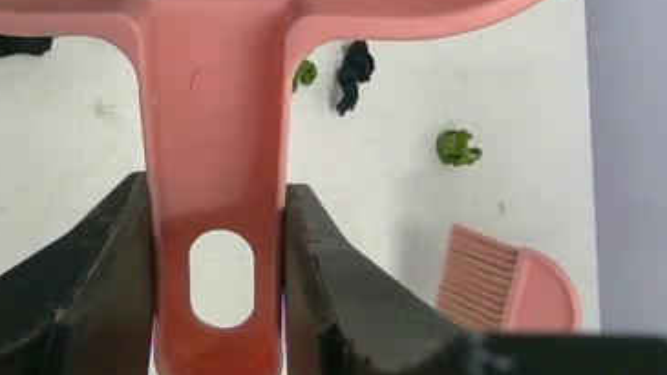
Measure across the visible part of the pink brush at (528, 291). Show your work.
Physical size ≈ 10.3 cm
Edge pixels: (444, 272), (578, 302)
Apparent size = √((578 − 444)² + (302 − 272)²) = 137 px
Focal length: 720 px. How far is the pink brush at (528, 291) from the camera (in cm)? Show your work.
Depth = focal length × physical size ÷ apparent size = 720 × 10.3 ÷ 137 = 54.1 cm
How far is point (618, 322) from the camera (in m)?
0.877
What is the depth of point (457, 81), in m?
0.700
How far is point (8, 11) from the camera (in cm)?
11.9
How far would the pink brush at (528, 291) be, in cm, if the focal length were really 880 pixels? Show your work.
Depth = focal length × physical size ÷ apparent size = 880 × 10.3 ÷ 137 = 66.2 cm
